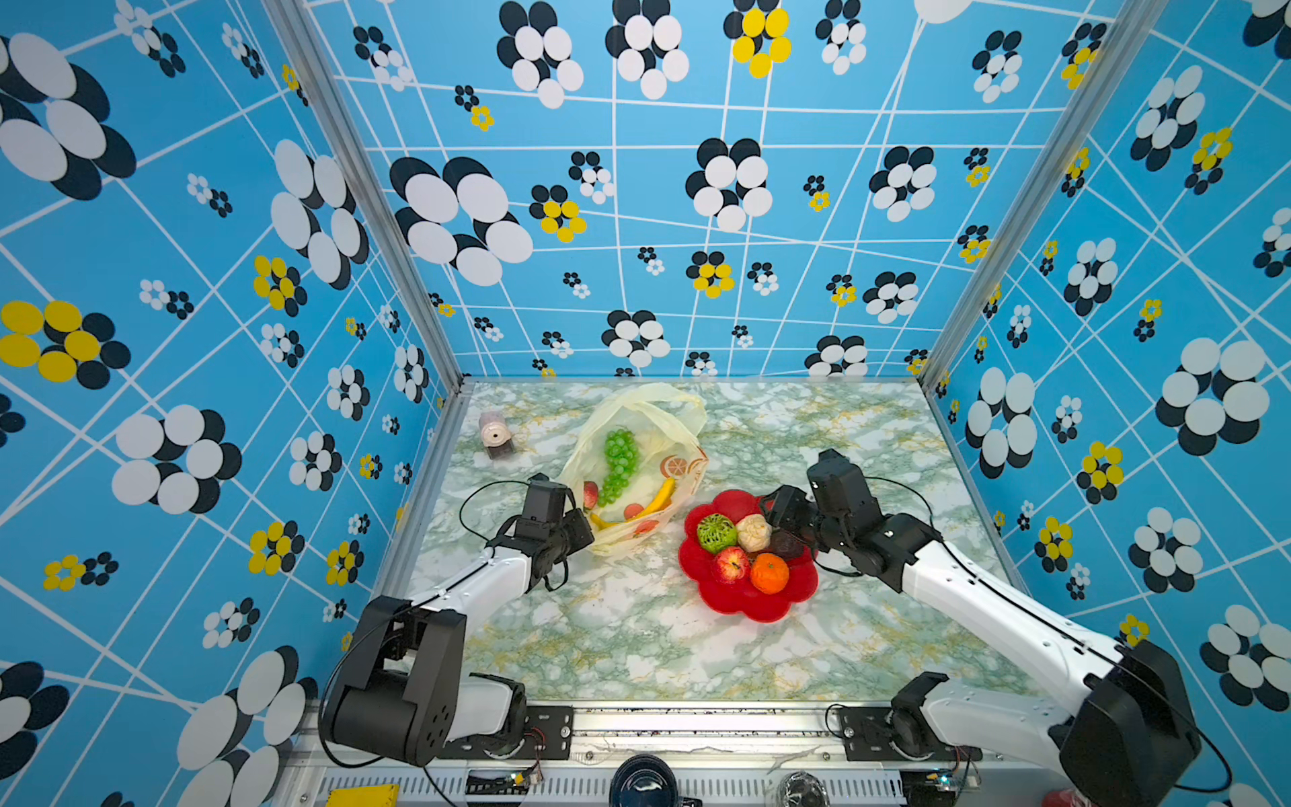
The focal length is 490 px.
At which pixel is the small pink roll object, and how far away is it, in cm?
(494, 429), 102.2 cm
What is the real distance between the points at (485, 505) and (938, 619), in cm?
87.3
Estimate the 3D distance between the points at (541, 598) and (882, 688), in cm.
58.7
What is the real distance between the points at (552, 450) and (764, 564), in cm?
51.2
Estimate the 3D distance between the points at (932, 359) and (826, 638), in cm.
73.1
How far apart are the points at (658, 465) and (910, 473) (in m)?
0.535
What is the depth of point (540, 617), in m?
0.870
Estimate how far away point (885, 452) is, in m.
1.093
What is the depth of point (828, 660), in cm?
82.2
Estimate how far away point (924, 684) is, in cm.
66.9
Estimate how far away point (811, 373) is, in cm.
125.7
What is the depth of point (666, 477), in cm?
104.8
